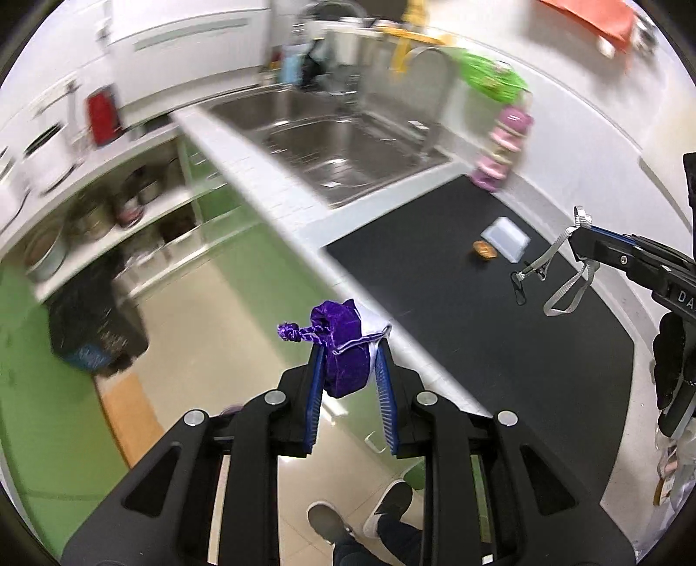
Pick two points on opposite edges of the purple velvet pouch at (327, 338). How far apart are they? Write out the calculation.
True size ≈ 4.3 cm
Endpoints: (312, 310), (355, 390)
Size in the image = √((355 − 312)² + (390 − 310)²) = 91 px
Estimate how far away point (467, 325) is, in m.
0.328
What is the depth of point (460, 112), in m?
0.559
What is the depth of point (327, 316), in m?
0.117
